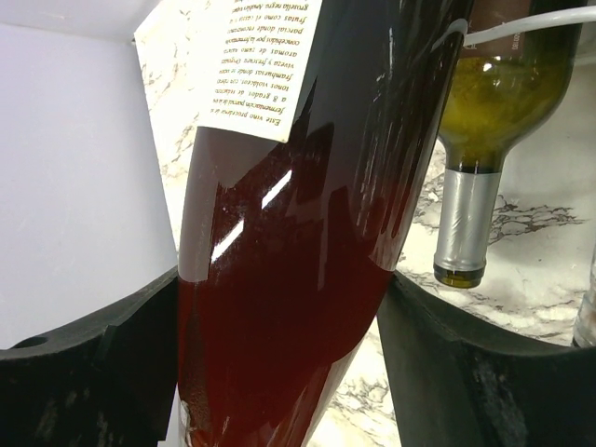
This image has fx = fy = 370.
Where along the depth axis is the white label at (x=256, y=65), counting from the camera?
7.6 cm.

What's the z-distance of the silver cap at (x=463, y=223) from the camera?
Roughly 20.2 cm from the viewpoint.

Distance from camera: which is greater, the spot at pixel (x=403, y=376) or the spot at pixel (x=353, y=224)?
The spot at pixel (x=403, y=376) is more distant.

Estimate depth: the spot at pixel (x=103, y=320).
9.0 cm or so.

Out of the spot at pixel (x=25, y=66) and the spot at pixel (x=236, y=151), which is closer in?
The spot at pixel (x=236, y=151) is in front.

Quick one: the spot at pixel (x=321, y=431) nearer the lens than the spot at pixel (x=507, y=386)?
No.

From the white label at (x=256, y=65), how far is the silver cap at (x=463, y=223)?
About 16.3 cm, straight-line.

